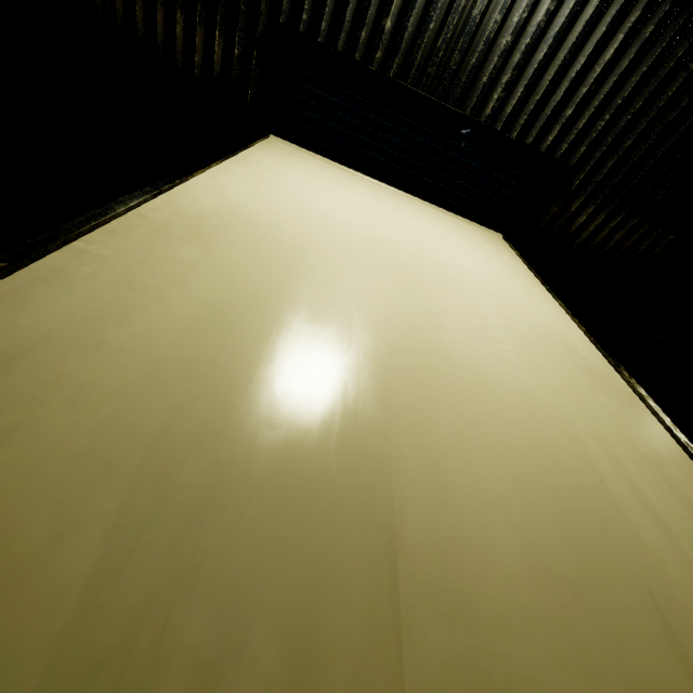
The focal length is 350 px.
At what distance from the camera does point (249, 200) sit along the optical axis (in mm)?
1934

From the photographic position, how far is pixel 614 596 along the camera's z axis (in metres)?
0.86

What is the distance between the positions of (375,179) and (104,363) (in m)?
3.43

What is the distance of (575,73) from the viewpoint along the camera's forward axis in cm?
293

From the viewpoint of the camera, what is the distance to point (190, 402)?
2.75 ft

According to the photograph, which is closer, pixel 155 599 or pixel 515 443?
pixel 155 599

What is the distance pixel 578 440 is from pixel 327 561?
114 cm

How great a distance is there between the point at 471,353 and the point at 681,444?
3.52 ft

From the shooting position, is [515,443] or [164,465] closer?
[164,465]

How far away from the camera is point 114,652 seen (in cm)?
49

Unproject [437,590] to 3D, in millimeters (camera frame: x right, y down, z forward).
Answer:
(190, 506, 718)

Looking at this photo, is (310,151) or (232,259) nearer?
(232,259)

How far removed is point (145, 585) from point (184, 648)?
0.11 meters

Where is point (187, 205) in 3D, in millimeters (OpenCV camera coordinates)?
(-741, -660, 1619)

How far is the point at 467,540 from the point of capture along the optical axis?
830 mm

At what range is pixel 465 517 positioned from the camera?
88cm

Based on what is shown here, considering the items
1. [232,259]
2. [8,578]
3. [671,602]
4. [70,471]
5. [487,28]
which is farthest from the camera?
[487,28]

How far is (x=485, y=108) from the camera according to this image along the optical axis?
10.3 ft

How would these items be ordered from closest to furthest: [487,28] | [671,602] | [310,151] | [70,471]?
[70,471] < [671,602] < [487,28] < [310,151]

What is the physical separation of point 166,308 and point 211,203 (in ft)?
3.01

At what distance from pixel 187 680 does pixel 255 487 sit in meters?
0.30

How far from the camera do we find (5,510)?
564mm

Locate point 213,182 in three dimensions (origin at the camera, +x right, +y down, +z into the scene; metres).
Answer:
(-0.75, -0.92, 1.95)
